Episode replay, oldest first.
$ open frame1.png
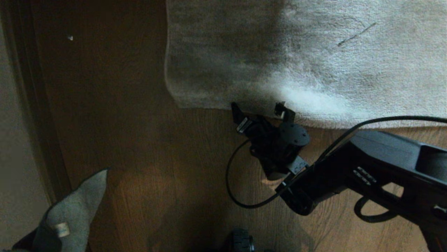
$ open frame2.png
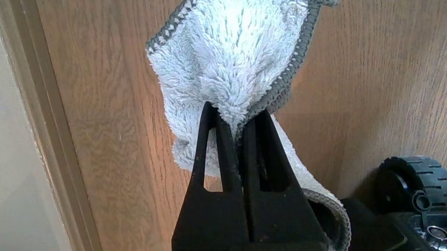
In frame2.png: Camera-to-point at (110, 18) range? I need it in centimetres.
42.7cm
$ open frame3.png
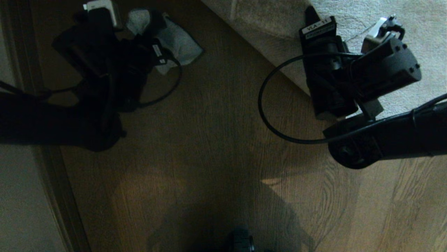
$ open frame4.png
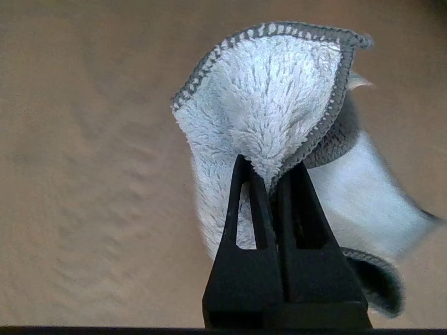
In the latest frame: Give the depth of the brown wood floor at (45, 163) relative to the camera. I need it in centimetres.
21.3cm
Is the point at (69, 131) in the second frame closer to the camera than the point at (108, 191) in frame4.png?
no
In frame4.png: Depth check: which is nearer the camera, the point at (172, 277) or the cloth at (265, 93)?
the cloth at (265, 93)
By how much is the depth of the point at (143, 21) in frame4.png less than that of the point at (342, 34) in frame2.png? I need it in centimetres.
25.0cm
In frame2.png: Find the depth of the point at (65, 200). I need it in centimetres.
49.2cm
